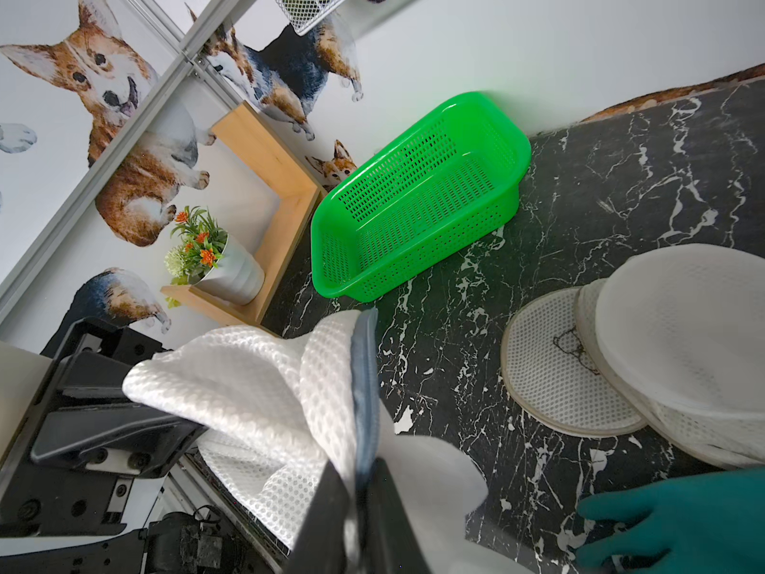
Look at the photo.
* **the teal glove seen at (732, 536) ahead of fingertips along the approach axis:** 7.7 cm.
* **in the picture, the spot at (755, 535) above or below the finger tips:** Below.
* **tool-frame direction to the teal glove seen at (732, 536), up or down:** Down.
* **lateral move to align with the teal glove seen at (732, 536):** Right by 27.8 cm.
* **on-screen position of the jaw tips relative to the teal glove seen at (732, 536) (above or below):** Above.
